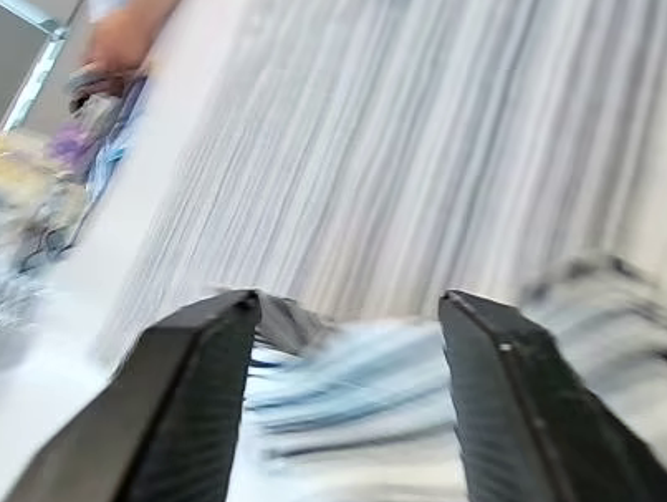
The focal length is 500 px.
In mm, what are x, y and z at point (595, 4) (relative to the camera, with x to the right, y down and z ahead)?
(85, -80, 163)

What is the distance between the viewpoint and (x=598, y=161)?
135mm

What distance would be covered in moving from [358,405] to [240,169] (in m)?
0.221

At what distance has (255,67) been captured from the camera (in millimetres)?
412

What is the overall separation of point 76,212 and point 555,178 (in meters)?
0.751

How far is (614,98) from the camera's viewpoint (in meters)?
0.140

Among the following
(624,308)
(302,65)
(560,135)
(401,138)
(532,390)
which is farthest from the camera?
(302,65)

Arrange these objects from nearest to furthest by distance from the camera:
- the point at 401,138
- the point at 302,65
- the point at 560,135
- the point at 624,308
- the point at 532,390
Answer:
1. the point at 532,390
2. the point at 624,308
3. the point at 560,135
4. the point at 401,138
5. the point at 302,65

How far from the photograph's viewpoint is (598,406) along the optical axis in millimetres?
60

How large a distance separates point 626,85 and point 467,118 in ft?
0.185

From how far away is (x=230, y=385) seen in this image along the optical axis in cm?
8.4

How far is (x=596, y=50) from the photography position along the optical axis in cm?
15.4

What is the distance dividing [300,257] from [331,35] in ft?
0.532

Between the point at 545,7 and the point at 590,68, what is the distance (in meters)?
0.042

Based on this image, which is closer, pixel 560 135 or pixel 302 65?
pixel 560 135

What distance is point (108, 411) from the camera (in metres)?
0.062

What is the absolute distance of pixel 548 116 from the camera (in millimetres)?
156

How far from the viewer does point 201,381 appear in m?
0.072

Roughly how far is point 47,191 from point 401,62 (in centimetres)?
66.5

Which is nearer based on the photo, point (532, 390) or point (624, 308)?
point (532, 390)

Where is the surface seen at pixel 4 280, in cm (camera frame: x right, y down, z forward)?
(-42.9, 4.1, 68.4)

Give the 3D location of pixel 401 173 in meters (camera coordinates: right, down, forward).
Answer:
(0.027, -0.031, 0.201)

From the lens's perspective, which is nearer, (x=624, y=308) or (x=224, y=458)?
(x=224, y=458)
